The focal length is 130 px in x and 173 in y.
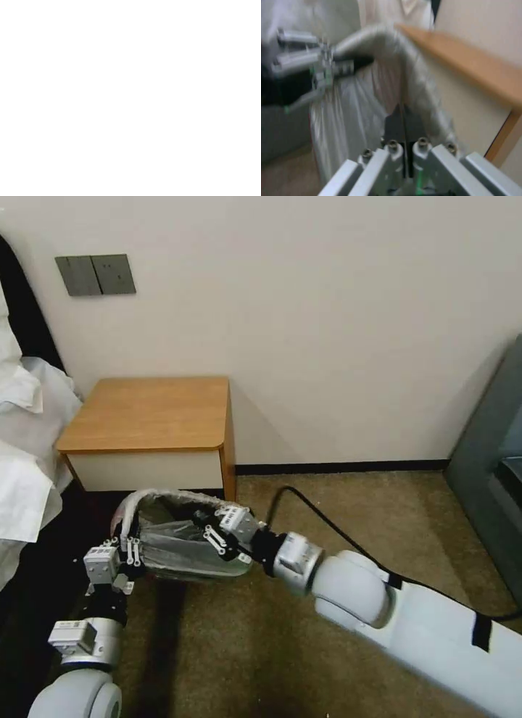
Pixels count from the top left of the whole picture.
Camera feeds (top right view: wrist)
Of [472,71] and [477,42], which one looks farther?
[477,42]

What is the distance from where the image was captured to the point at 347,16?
0.364 m

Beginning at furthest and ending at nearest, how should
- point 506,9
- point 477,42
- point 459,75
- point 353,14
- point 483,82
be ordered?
point 477,42 > point 506,9 > point 353,14 > point 459,75 > point 483,82

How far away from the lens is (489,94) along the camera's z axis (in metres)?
0.241

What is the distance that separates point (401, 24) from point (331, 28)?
0.968 ft

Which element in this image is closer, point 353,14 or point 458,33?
point 353,14

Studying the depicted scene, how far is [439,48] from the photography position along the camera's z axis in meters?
0.361

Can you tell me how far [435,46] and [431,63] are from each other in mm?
42

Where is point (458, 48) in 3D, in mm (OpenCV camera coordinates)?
(217, -121, 424)

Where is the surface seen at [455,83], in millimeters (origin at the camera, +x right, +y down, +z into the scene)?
(148, -26, 306)

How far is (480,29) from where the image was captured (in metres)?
0.546

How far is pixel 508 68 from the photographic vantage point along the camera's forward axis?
399 millimetres

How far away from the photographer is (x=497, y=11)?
1.616 feet

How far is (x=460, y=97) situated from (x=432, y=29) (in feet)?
1.564

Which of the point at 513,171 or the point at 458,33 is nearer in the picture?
the point at 513,171

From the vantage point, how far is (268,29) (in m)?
0.337

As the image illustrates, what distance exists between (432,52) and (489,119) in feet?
0.541

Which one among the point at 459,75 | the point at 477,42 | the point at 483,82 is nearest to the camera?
the point at 483,82

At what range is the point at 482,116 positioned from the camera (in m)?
0.267

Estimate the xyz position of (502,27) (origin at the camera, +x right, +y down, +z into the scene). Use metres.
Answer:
(0.411, -0.199, 0.483)

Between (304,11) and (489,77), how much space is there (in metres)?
0.466

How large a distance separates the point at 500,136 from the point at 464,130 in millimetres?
67

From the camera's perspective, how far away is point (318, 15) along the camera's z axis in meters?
0.366
